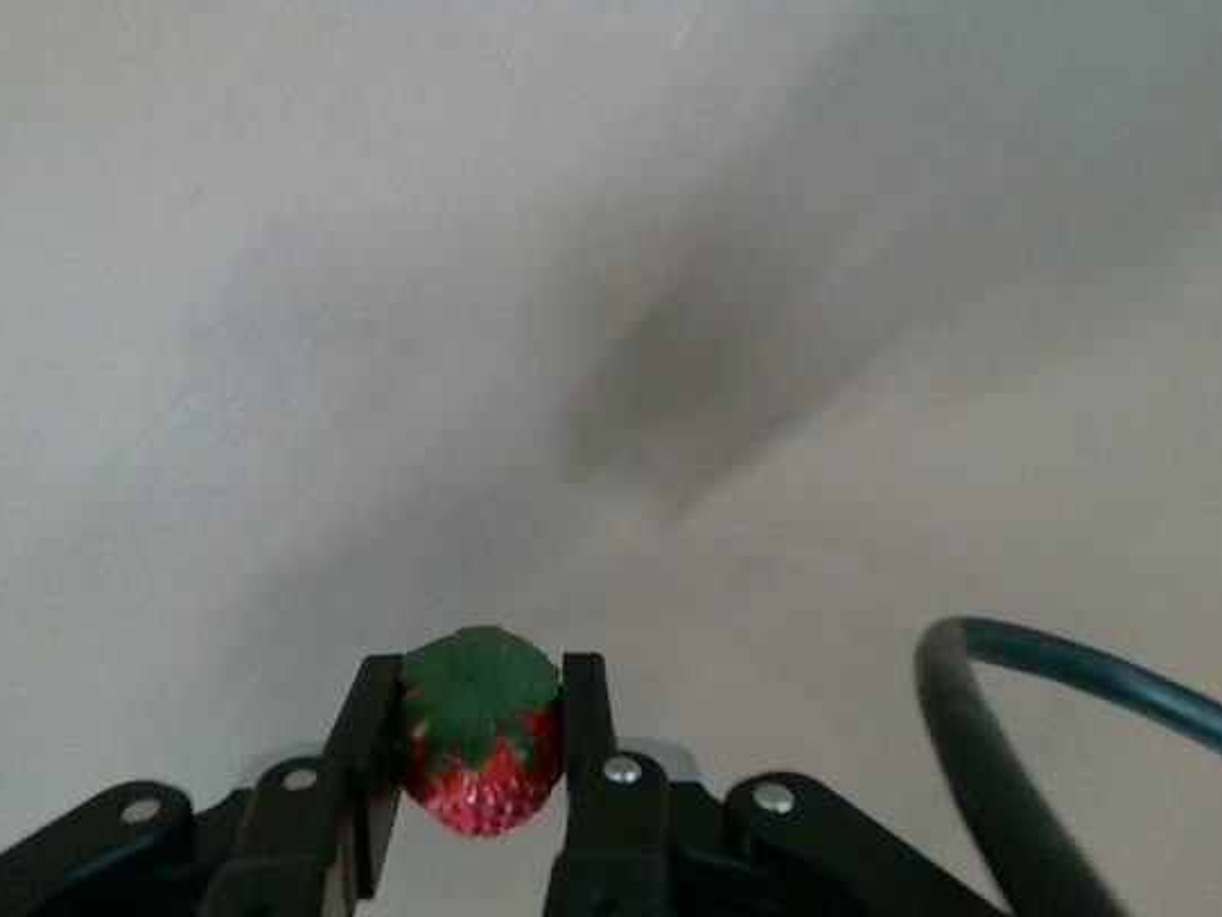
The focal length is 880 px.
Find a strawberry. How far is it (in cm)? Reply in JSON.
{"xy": [479, 690], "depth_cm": 13.8}
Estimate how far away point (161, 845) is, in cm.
10.5
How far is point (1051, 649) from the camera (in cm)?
19.7
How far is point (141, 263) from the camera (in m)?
0.207
